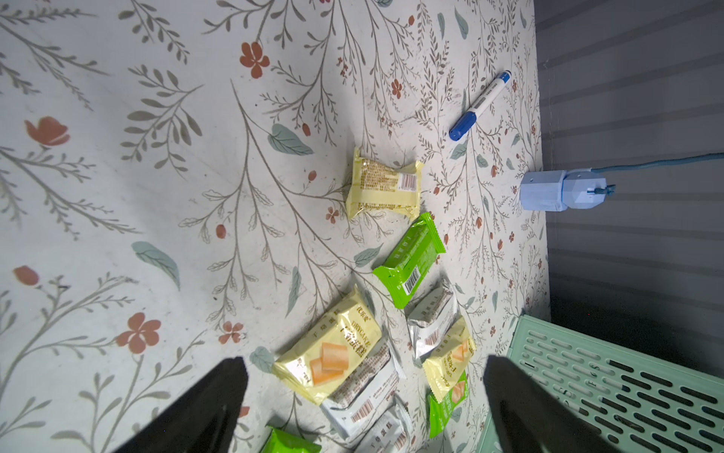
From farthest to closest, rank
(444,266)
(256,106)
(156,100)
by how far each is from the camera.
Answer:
(444,266) → (256,106) → (156,100)

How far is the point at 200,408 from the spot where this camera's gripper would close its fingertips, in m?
0.052

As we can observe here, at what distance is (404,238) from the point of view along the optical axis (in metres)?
0.255

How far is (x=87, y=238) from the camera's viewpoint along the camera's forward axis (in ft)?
0.402

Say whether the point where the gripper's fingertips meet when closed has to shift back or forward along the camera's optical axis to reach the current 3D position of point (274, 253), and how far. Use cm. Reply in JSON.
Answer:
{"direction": "forward", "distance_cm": 8.3}

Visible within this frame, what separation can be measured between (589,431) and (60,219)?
0.208 m

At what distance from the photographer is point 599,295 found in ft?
1.665

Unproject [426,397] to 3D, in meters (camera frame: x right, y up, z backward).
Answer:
(0.078, -0.193, -0.305)

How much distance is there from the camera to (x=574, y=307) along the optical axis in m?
0.551

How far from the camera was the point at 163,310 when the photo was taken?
0.143 m

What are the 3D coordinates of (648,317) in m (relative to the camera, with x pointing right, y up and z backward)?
(0.526, -0.157, -0.464)

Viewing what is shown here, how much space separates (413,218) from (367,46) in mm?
146

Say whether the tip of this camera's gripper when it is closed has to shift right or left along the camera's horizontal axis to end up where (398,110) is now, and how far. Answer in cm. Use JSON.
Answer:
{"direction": "right", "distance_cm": 3.5}

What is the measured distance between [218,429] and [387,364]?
0.175 meters

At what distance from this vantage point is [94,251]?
12.5 cm

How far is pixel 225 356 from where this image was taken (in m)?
0.165

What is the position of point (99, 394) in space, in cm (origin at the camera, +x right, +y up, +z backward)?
(-13.4, -8.0, -12.9)

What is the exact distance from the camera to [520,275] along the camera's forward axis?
447 mm

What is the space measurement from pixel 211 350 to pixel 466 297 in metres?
0.300

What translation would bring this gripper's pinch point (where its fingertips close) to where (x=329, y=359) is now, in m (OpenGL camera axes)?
(-0.024, -0.044, -0.097)

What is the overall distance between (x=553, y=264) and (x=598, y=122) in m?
0.273

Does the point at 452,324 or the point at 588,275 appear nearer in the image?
the point at 452,324

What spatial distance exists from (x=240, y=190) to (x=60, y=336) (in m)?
0.105

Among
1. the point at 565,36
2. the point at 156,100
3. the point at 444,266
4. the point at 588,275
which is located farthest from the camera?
the point at 588,275

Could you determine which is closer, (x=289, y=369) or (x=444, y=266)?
(x=289, y=369)

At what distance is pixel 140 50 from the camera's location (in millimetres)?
129

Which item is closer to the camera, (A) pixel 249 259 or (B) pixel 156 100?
(B) pixel 156 100
